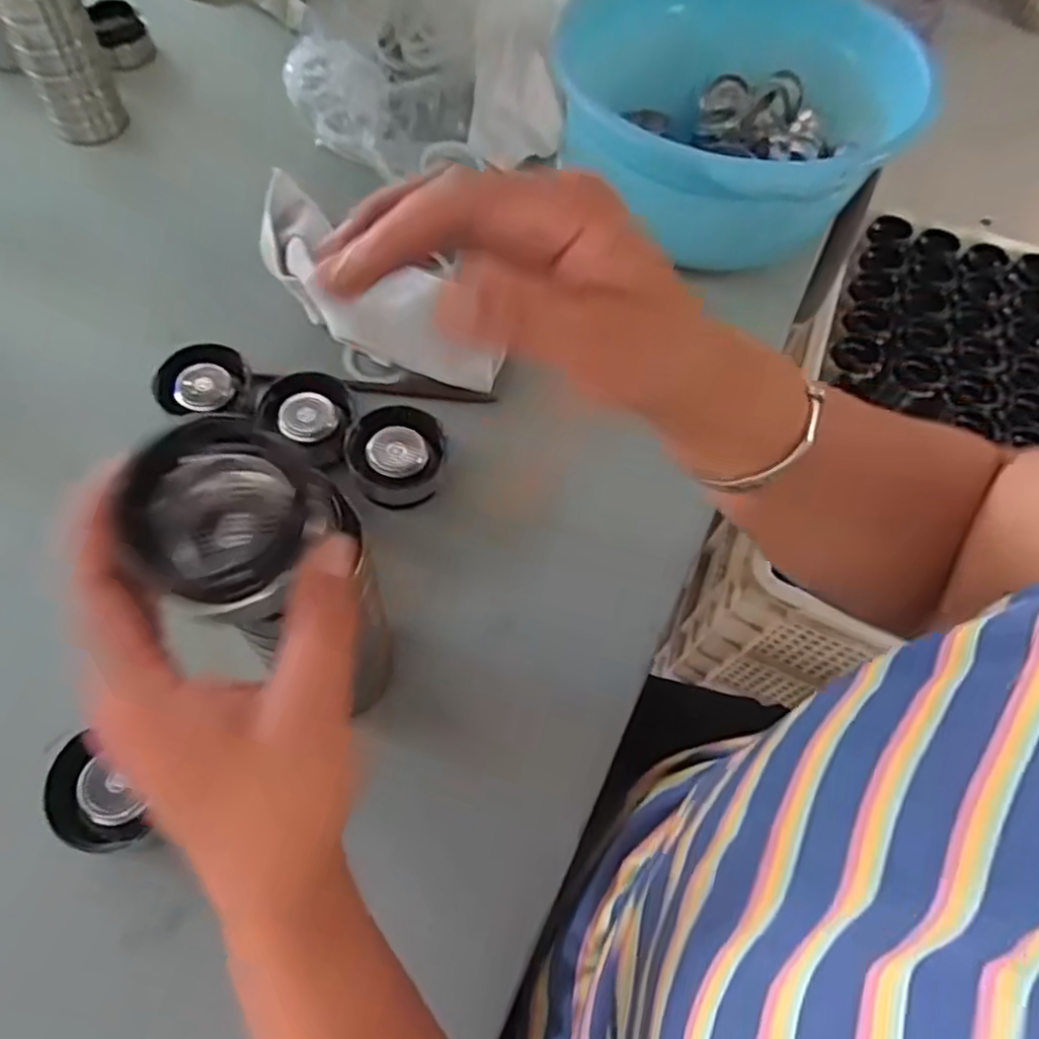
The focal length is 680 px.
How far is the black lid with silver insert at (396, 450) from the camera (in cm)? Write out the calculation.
Edge pixels: (397, 404), (397, 510)
Actual size ≈ 7.3 cm
Size in pixels = 510 - 404 = 106 px
Depth = focal length × actual size / size in pixels = 680 × 7.3 / 106 = 46.8 cm
